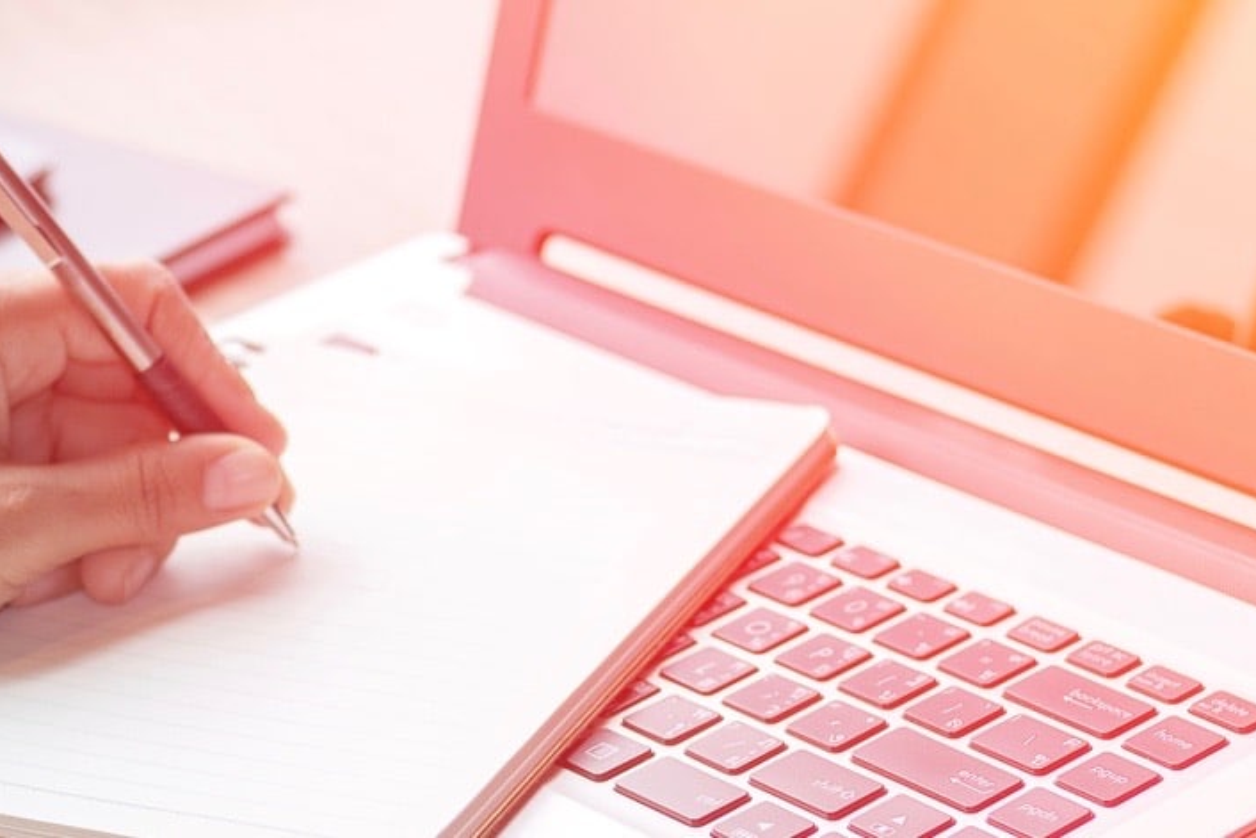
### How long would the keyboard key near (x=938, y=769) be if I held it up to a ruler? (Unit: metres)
about 0.032 m

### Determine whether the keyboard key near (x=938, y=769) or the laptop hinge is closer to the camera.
the keyboard key

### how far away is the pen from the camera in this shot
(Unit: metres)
about 0.716 m

